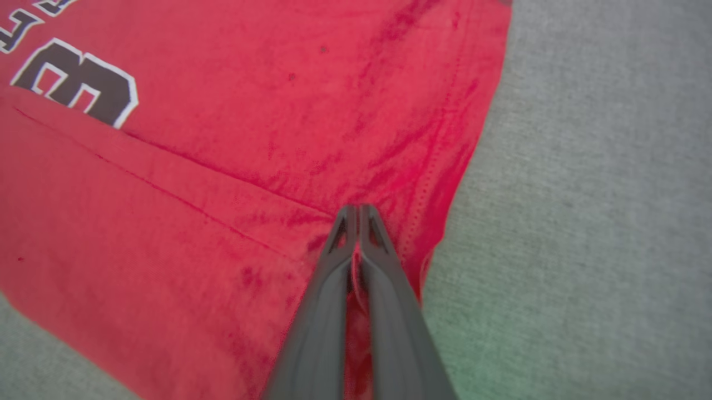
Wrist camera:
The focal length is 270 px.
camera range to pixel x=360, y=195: 10.2 centimeters
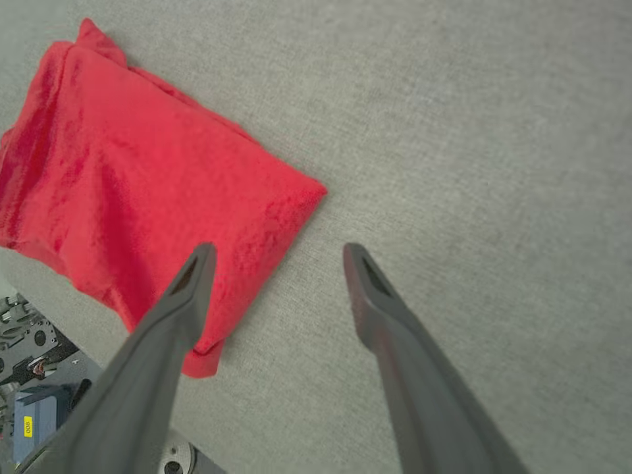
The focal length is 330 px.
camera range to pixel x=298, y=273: 19.4 centimeters
